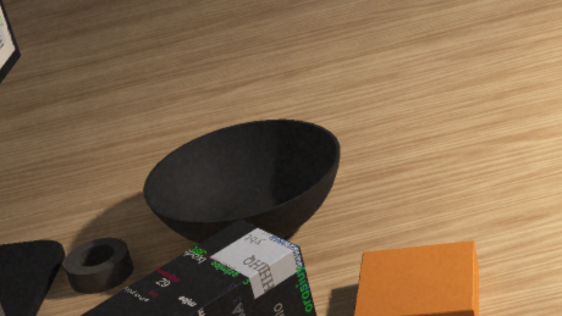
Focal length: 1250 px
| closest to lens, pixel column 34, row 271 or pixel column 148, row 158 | Pixel column 34, row 271 |
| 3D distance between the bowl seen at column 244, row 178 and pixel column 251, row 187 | 0.4 inches |
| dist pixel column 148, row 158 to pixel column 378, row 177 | 9.8 inches |
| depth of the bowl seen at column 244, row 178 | 42.8 inches |
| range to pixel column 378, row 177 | 42.1 inches |
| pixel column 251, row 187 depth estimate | 42.7 inches |
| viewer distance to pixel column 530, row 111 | 43.9 inches |
